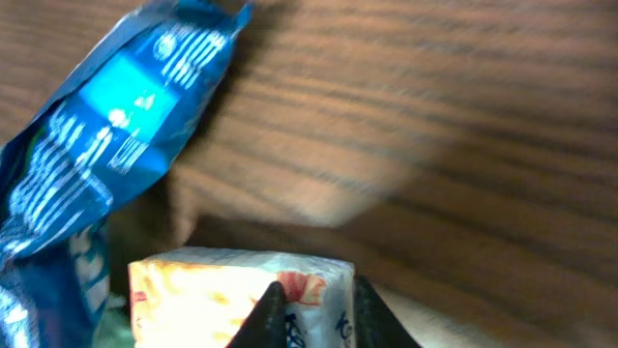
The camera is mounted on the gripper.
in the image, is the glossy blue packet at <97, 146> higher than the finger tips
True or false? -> true
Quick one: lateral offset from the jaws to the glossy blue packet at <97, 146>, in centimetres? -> left by 6.1 centimetres
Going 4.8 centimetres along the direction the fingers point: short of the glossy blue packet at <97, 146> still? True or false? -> false
